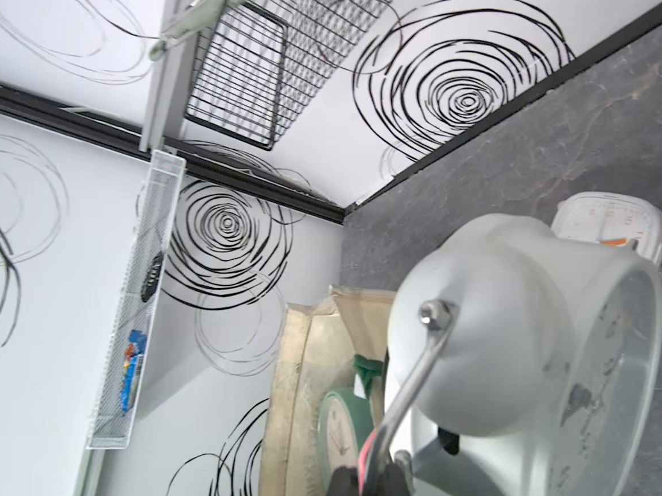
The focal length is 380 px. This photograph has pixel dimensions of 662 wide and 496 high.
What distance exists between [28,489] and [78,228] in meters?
0.383

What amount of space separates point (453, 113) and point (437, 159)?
82 millimetres

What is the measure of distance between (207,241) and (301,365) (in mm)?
431

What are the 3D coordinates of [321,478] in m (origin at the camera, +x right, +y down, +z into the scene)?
(-0.009, 0.252, 0.438)

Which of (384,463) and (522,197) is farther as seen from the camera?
(522,197)

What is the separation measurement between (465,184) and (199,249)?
0.526 meters

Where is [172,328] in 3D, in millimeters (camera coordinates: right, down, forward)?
(-291, 142, 739)

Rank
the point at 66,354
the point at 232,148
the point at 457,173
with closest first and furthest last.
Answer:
1. the point at 457,173
2. the point at 66,354
3. the point at 232,148

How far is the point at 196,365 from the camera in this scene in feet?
2.437

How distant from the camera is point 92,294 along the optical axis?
69.3 centimetres

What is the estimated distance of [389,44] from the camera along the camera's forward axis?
51.9 cm

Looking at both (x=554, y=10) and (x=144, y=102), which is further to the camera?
(x=144, y=102)

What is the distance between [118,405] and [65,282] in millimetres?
226

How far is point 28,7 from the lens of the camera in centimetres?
54.4

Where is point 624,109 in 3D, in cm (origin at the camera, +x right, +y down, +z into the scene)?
(30.9, -13.5, 37.9)

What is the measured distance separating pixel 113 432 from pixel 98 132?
0.482m

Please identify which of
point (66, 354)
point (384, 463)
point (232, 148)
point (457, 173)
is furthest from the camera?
point (232, 148)

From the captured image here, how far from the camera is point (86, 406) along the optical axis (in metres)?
0.652

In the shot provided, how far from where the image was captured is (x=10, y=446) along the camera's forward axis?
0.600 metres

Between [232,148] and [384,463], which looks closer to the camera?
[384,463]

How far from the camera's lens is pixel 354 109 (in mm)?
648

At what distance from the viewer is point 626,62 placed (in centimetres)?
38.8

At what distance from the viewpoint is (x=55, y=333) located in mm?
657
